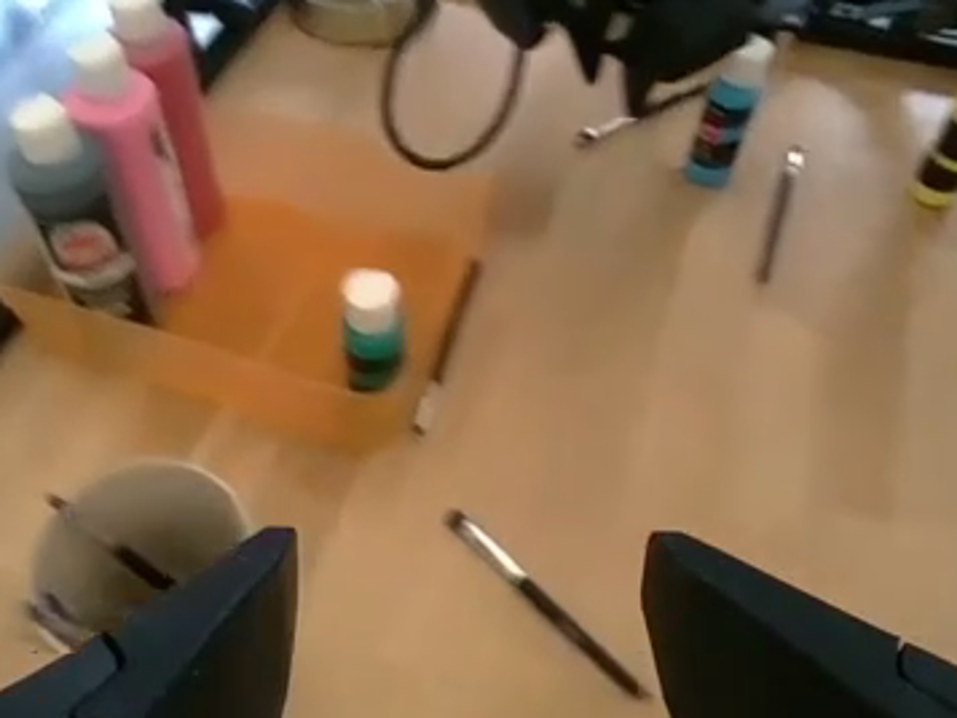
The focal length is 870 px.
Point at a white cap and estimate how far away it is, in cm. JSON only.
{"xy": [44, 135], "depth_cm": 41.6}
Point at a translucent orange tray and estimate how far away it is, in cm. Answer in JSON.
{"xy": [336, 207], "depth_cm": 58.9}
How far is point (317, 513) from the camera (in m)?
0.474
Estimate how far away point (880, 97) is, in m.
0.664
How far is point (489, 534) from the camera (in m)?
0.465
